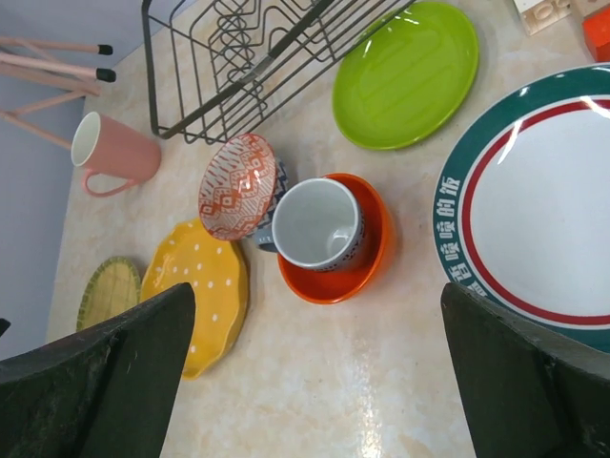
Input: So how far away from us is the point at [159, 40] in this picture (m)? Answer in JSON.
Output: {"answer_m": 0.766}
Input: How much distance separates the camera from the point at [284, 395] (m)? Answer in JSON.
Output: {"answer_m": 0.407}
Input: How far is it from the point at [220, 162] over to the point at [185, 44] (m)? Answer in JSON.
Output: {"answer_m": 0.340}
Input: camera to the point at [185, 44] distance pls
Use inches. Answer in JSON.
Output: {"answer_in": 27.6}
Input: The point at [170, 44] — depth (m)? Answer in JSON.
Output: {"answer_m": 0.734}
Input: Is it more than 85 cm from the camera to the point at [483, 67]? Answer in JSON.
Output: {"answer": false}
